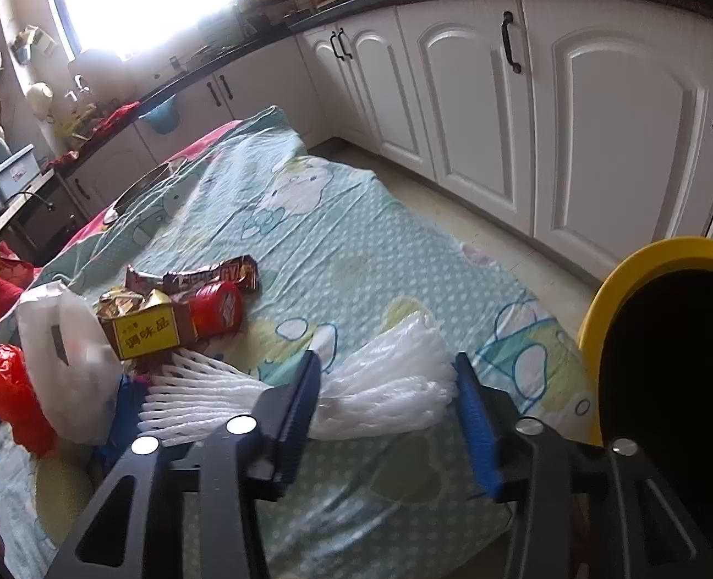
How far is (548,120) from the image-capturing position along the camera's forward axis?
0.509 metres

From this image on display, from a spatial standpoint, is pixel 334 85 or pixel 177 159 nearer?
pixel 177 159

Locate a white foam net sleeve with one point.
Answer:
(378, 389)

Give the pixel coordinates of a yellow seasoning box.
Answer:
(141, 330)

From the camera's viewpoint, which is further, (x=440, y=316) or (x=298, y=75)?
(x=298, y=75)

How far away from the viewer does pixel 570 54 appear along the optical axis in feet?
1.214

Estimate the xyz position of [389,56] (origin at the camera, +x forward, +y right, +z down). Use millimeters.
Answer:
(825, 83, -687)

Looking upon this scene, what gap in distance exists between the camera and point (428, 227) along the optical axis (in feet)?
0.718

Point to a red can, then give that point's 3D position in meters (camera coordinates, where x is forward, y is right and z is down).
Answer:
(218, 307), at (0.192, -0.083, 0.011)

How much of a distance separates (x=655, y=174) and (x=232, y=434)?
625mm

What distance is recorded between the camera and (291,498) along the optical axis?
0.121 m

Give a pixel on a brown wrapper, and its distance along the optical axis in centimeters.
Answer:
(206,271), 22.5 centimeters

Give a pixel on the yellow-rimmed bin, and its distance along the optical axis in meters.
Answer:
[663, 258], 0.181 meters

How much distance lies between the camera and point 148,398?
15.2cm

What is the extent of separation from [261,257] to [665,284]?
0.328m

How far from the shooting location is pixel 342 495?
0.379 feet

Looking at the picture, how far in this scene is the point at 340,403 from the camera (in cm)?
12.1

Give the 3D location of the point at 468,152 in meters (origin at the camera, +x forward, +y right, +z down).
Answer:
(0.812, 0.294, -0.367)

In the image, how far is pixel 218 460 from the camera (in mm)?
65

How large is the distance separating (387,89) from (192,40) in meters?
1.401

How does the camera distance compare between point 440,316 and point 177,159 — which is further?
point 177,159

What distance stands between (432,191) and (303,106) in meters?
0.811
